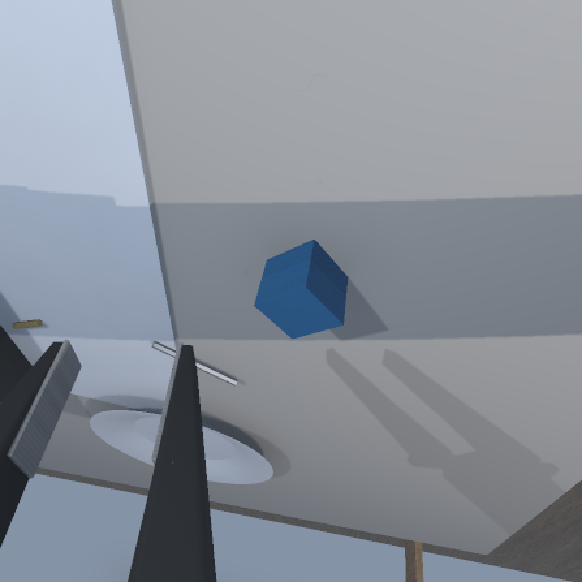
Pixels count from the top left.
From where the picture was taken, the point at (x=208, y=106) is about 6.1 inches away.
The range from the camera to the point at (x=509, y=460) is 14.4 inches.
Of the block near (x=302, y=291) and the plate near (x=218, y=448), nearest the camera position is the block.
